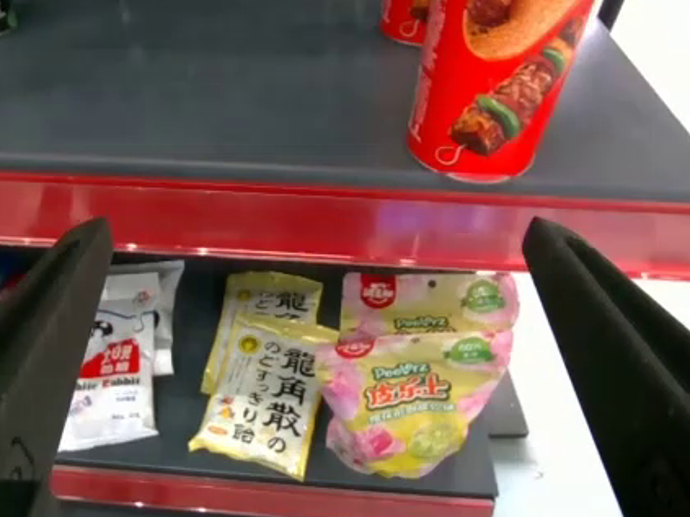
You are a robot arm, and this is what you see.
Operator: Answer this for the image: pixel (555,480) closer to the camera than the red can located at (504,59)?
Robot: No
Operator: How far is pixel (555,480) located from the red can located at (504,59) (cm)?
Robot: 114.5 centimetres
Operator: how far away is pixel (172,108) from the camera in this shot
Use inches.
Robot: 12.3 inches
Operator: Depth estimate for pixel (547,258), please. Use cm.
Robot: 12.3 centimetres
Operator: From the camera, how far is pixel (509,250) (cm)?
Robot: 28.7 centimetres
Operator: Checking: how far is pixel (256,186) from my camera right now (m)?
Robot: 0.267 metres
